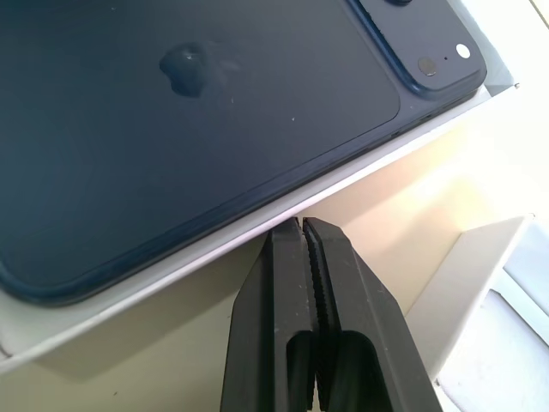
Query: Estimate how far from the lens the point at column 213, row 24 is.
Result: Maybe 0.091 m.
Query: Which of the point at column 317, row 103 and the point at column 537, row 203 is the camera farther from?
Result: It's the point at column 537, row 203.
Query: Checking: how far is the point at column 57, row 99 from the point at column 443, row 60?
Result: It's about 0.111 m.
